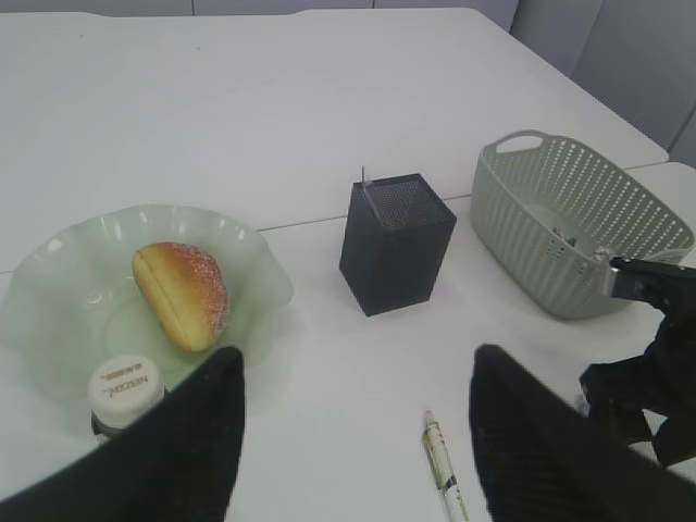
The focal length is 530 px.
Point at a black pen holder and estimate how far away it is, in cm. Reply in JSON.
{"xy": [399, 225], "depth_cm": 44.7}
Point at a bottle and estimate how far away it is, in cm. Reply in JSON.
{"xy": [126, 386], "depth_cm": 25.0}
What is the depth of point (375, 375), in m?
0.466
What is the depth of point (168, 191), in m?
0.611
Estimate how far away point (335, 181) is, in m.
0.669
